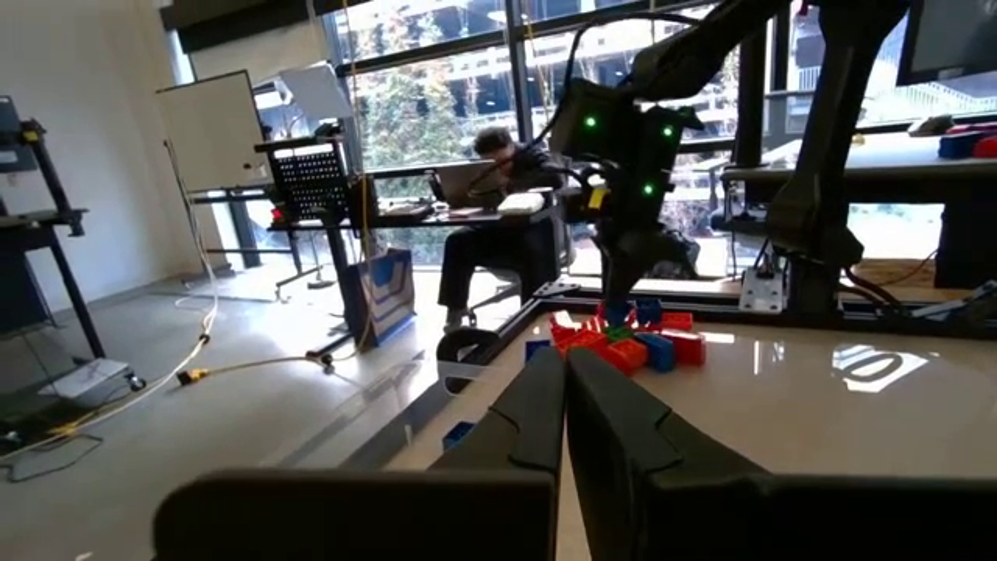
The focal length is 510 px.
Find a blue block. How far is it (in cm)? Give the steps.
Pixel: (659, 345)
Edge pixels: (650, 334), (669, 371)
Span in pixels = sqrt((669 - 650)^2 + (371 - 334)^2) = 42 px
True span ≈ 4.7 cm
Distance from the camera = focal length * true span / span in pixels = 510 * 4.7 / 42 = 57.1 cm
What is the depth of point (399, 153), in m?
3.651
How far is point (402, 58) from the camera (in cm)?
345.9
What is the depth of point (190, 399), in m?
2.572
